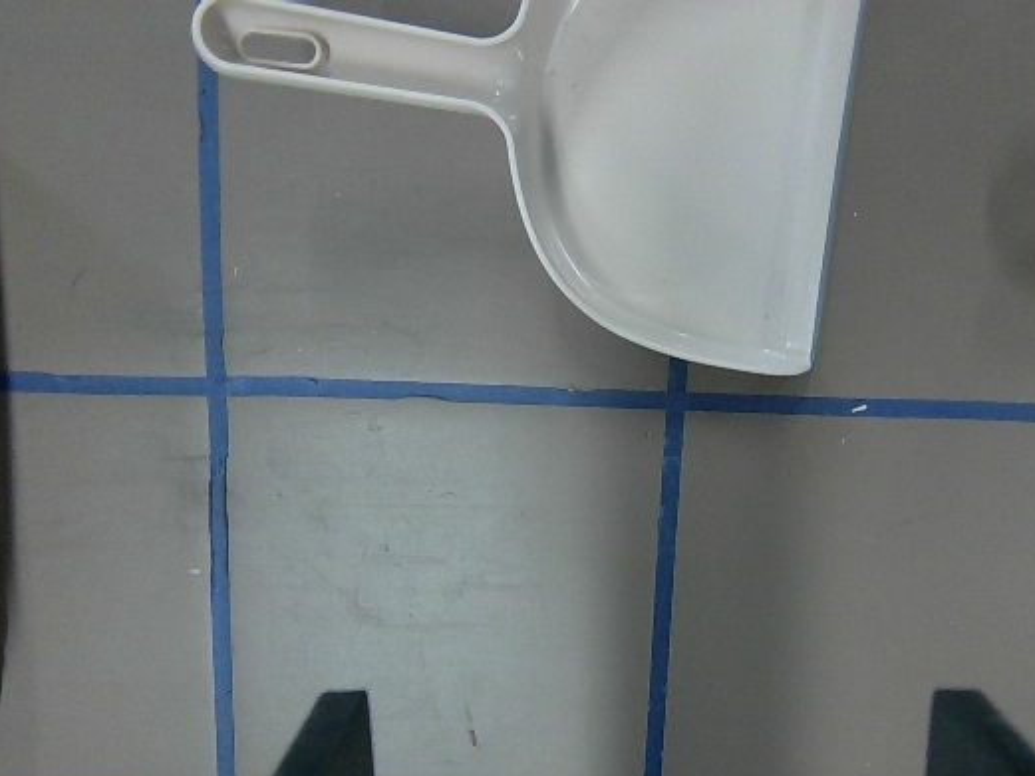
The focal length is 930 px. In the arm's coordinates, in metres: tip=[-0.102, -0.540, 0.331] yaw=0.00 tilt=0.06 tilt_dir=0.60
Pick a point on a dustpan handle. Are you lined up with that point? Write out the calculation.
Dustpan handle: at (271, 40)
Going straight down, the gripper lands at: (589, 439)
Error right in the picture ≈ -0.132 m
Error up in the picture ≈ 0.179 m
Picture right, in the arm's axes = (cos(yaw), sin(yaw)) = (cos(0.00), sin(0.00)) = (1.000, 0.000)
Picture up, in the arm's axes = (-sin(yaw), cos(yaw)) = (0.000, 1.000)
Move = error right × picture right + error up × picture up = -0.132 × (1.000, 0.000) + 0.179 × (0.000, 1.000) = (-0.132, 0.179) m
Target = tip + move = (-0.102, -0.540) + (-0.132, 0.179) = (-0.234, -0.361) m
Distance to move = √((-0.132)² + 0.179²) = 0.222 m
Lined up (within 0.02 m)? 0.222 ≥ 0.02, so no
